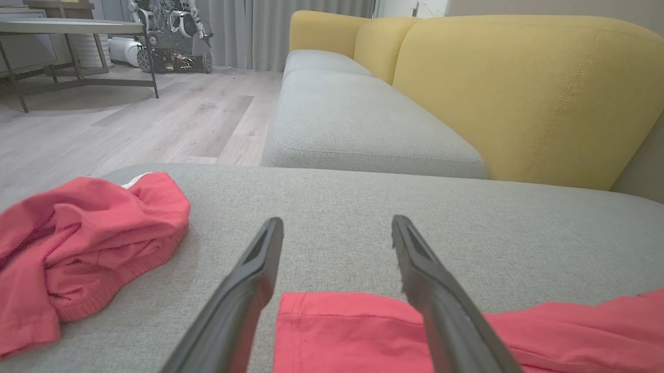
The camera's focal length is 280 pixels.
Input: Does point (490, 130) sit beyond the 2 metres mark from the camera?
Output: No
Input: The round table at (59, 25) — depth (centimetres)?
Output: About 146.2 centimetres
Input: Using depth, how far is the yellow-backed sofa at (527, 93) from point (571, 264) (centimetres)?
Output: About 51.8 centimetres
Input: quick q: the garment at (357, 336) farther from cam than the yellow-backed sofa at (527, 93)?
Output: No
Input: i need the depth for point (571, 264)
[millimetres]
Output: About 283 millimetres
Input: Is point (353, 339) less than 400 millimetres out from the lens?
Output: Yes
